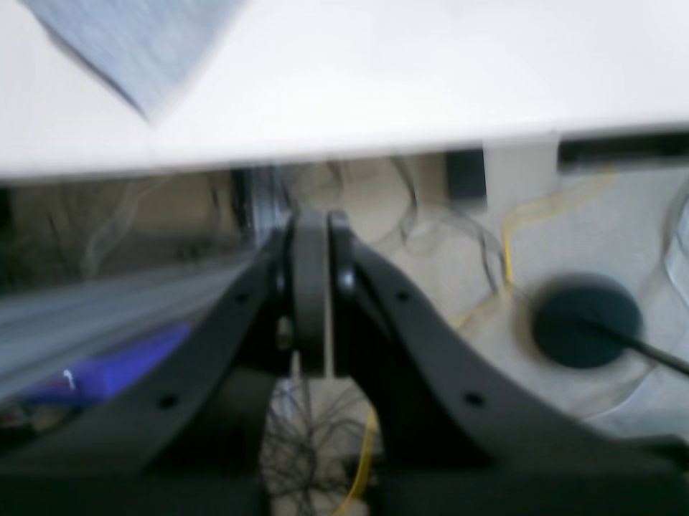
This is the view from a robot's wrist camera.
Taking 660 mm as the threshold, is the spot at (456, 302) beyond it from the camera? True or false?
true
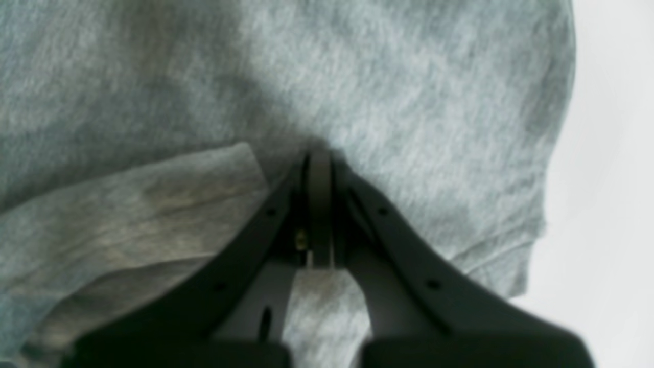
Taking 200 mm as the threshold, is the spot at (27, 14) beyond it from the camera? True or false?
false
